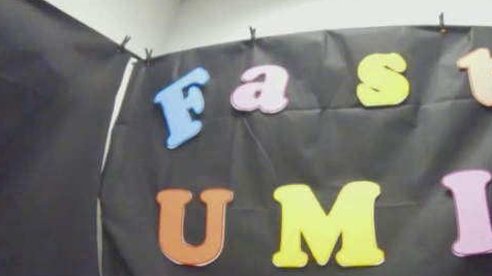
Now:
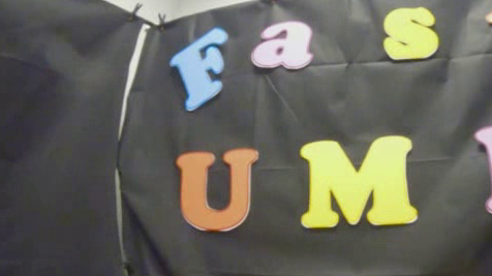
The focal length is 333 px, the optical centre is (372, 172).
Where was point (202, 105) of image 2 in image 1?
[182, 144]
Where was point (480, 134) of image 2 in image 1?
[447, 180]
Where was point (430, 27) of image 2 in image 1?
[402, 73]
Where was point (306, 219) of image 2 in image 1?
[277, 259]
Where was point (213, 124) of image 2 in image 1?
[192, 163]
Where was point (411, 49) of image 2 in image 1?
[383, 95]
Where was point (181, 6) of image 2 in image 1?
[168, 41]
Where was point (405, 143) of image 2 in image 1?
[374, 188]
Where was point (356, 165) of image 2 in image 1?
[326, 209]
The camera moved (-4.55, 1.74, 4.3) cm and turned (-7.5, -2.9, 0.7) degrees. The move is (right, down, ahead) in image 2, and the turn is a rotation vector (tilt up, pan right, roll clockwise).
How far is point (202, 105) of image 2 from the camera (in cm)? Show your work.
Match in image 1: (182, 144)
Lens distortion: too large to triangulate
Depth ≈ 108.6 cm
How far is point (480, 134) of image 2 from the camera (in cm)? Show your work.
Match in image 1: (447, 180)
Lens distortion: too large to triangulate
Depth ≈ 98.2 cm
